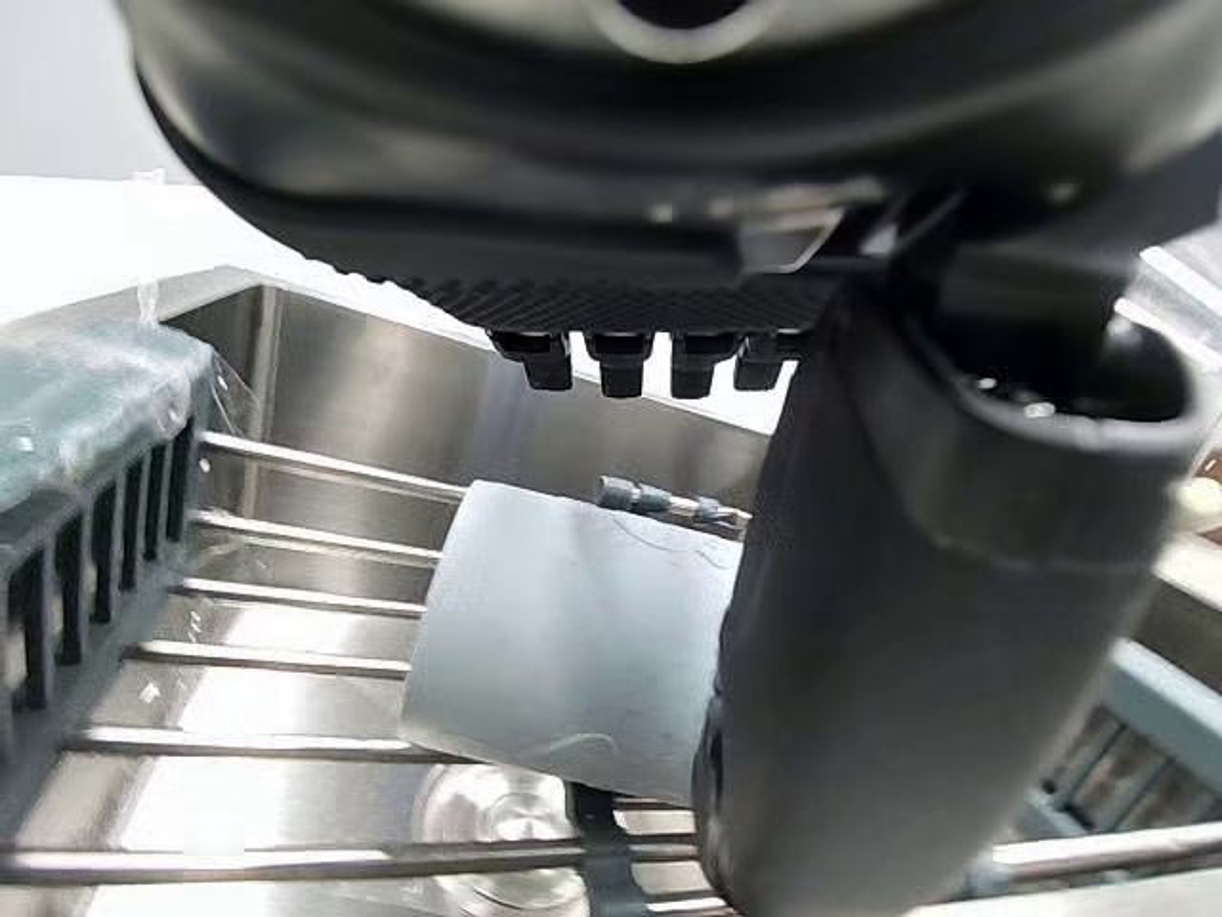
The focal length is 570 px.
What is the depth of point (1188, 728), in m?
0.206
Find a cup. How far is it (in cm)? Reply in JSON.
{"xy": [575, 652], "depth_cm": 14.5}
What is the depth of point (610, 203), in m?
0.050
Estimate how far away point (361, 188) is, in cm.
5.1
